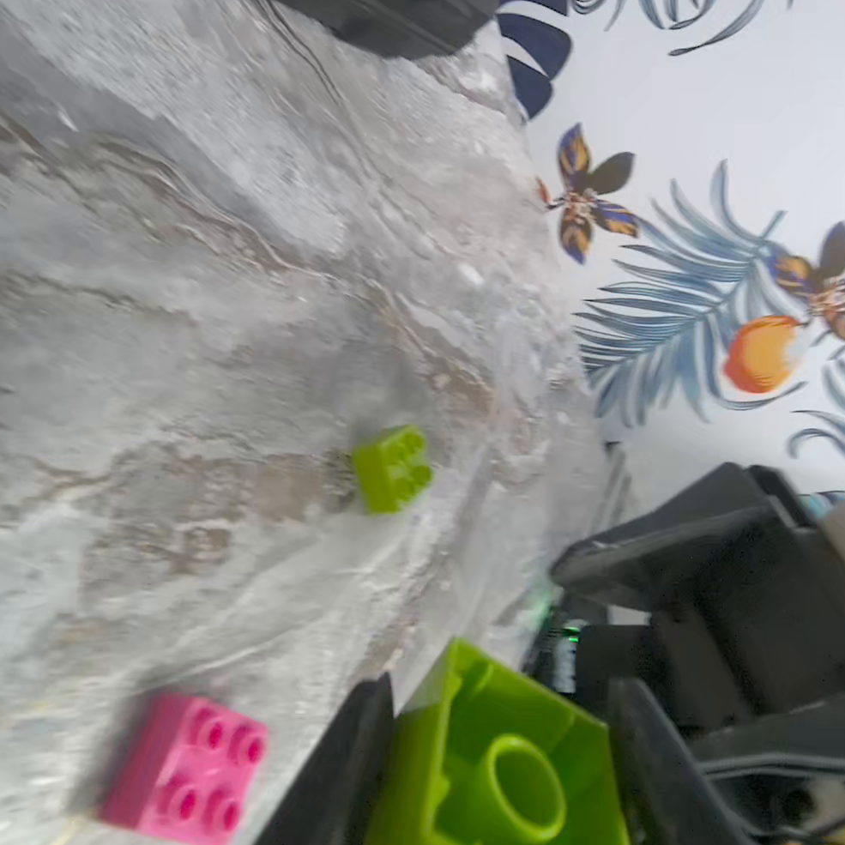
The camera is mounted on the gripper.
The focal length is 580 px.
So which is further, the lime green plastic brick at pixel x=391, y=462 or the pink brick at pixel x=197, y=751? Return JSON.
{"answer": "lime green plastic brick"}

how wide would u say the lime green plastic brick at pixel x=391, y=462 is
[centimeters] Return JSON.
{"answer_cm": 3.5}

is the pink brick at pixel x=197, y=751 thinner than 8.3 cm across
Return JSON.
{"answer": true}

